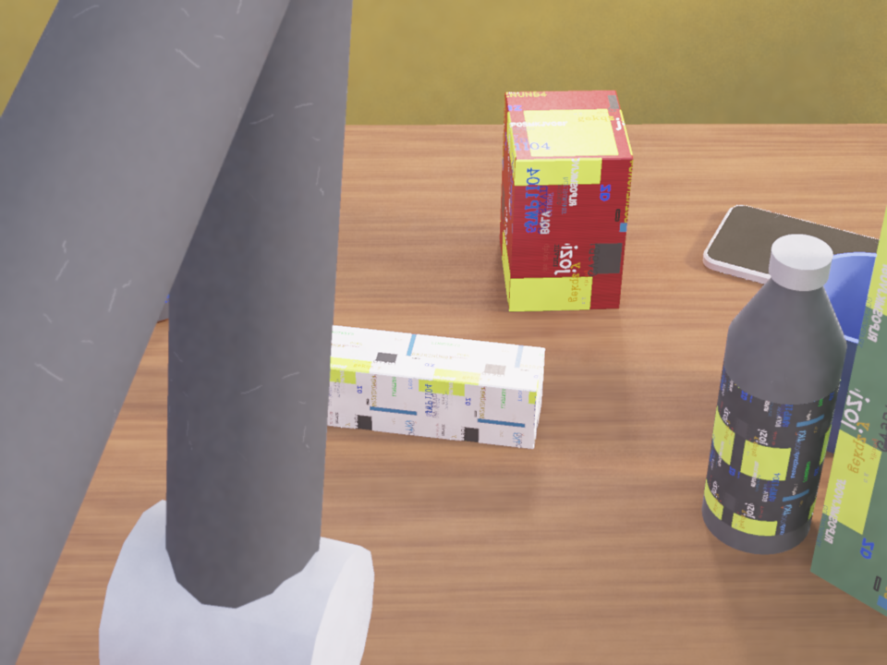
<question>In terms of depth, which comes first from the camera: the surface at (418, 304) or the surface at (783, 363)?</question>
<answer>the surface at (783, 363)</answer>
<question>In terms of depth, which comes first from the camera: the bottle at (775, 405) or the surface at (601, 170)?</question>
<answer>the bottle at (775, 405)</answer>
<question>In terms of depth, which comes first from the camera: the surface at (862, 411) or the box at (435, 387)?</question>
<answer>the surface at (862, 411)</answer>
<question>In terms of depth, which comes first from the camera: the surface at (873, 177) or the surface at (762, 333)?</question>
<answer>the surface at (762, 333)</answer>
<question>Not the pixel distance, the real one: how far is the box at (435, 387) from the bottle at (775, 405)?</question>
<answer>roughly 20.9 centimeters</answer>
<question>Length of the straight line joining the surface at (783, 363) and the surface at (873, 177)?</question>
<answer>roughly 42.2 centimeters</answer>
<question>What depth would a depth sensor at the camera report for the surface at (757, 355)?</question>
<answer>roughly 85.6 centimeters</answer>
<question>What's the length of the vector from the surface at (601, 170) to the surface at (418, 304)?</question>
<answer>roughly 15.6 centimeters</answer>
